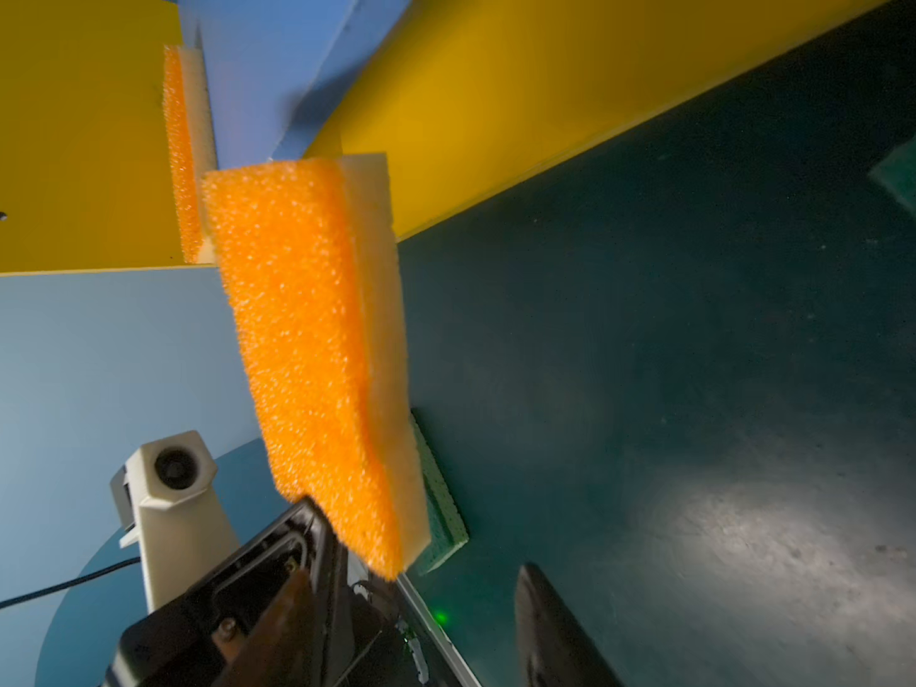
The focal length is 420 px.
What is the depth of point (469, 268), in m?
0.294
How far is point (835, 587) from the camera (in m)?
0.148
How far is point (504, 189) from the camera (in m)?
0.256
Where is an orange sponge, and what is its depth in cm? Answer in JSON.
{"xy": [299, 219], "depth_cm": 10.3}
